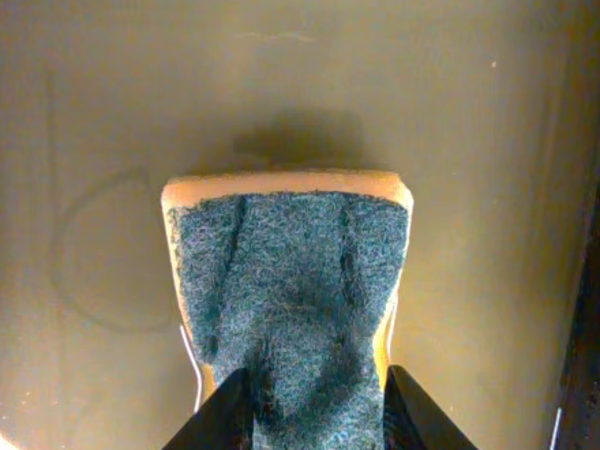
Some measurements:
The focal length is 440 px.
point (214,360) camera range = 0.096 metres.
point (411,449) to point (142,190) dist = 0.087 metres.
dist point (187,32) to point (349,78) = 0.041 metres.
